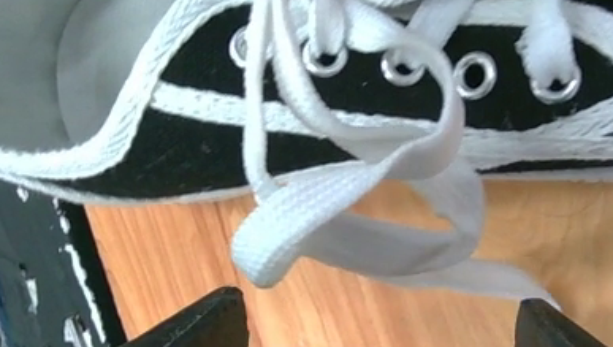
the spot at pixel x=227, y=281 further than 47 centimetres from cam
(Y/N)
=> N
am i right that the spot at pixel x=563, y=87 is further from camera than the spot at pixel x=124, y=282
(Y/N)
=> N
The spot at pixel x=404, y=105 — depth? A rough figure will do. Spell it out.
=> thirteen centimetres
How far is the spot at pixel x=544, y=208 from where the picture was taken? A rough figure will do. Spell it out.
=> seventeen centimetres
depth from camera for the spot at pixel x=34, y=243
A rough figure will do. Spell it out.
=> thirty-one centimetres
